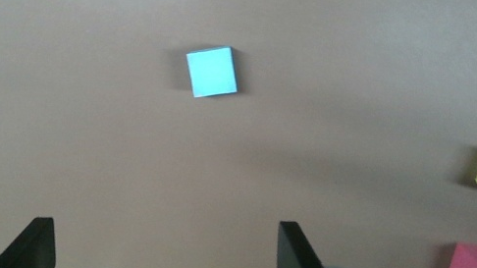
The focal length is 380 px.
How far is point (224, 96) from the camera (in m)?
0.584
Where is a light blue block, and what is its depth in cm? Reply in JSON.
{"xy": [212, 72], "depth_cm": 51.5}
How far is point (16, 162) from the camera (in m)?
0.637
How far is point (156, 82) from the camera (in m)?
0.590
